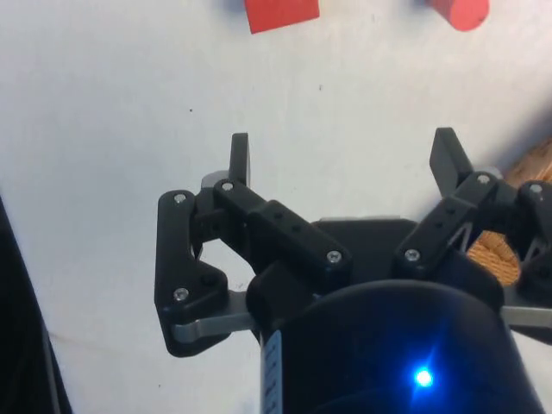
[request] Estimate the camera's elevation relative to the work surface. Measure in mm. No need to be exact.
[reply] Roughly 419 mm
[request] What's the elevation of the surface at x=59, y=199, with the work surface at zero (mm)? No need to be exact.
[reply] Roughly 0 mm
